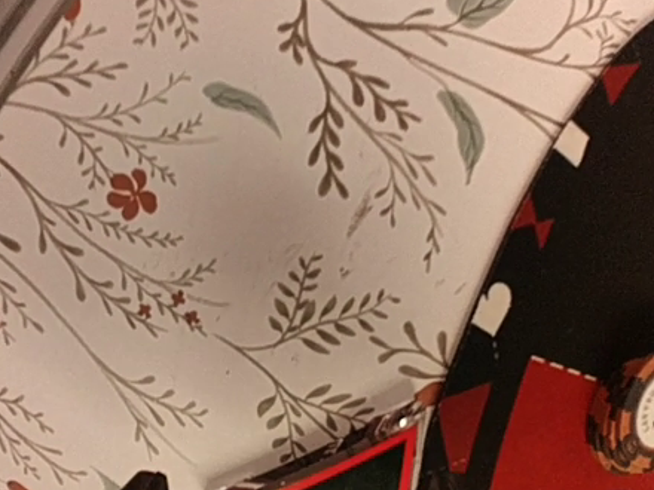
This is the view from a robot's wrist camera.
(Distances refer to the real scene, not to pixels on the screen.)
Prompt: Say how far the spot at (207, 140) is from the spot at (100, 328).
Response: 60 mm.

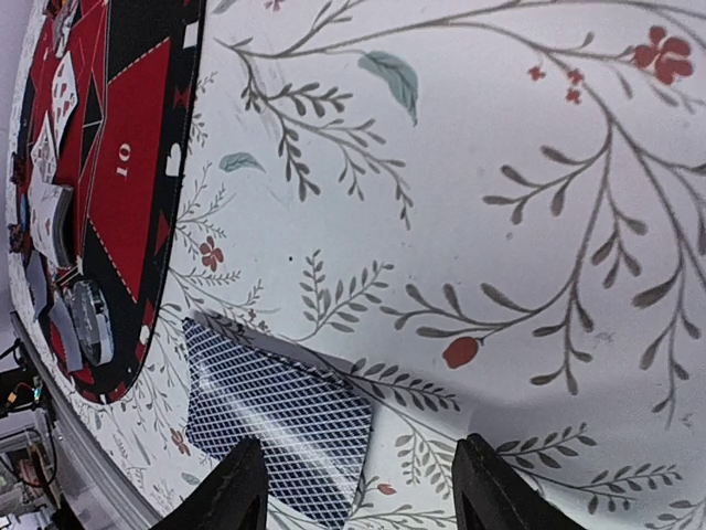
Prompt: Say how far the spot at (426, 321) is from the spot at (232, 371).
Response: 83 mm.

